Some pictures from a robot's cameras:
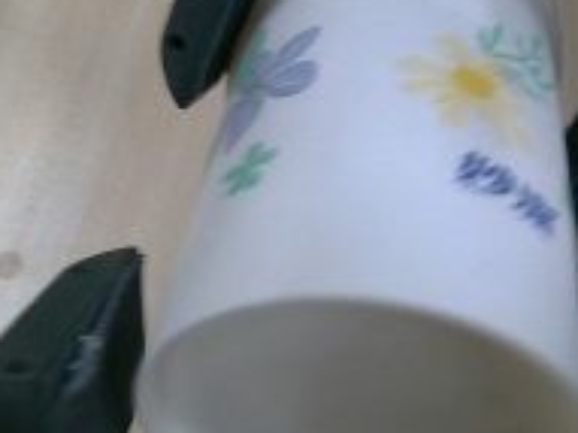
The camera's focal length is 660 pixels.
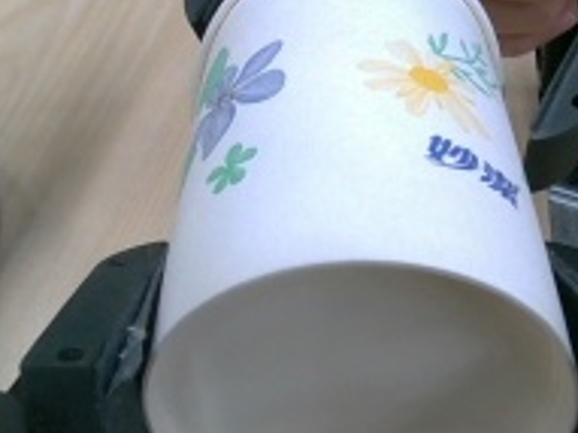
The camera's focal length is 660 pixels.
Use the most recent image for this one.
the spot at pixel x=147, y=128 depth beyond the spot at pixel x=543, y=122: 144 millimeters.
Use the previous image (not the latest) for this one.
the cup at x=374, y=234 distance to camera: 66 millimeters.
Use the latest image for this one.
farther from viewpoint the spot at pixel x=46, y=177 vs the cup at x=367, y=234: The spot at pixel x=46, y=177.
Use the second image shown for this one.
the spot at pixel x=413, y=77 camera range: 85 millimeters.
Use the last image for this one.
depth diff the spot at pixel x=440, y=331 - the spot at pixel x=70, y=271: -142 millimeters.
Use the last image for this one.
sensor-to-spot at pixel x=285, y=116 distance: 81 millimeters.
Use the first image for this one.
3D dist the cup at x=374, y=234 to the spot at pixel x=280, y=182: 15 millimeters.
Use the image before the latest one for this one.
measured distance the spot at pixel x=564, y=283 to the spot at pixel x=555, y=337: 9 millimeters.
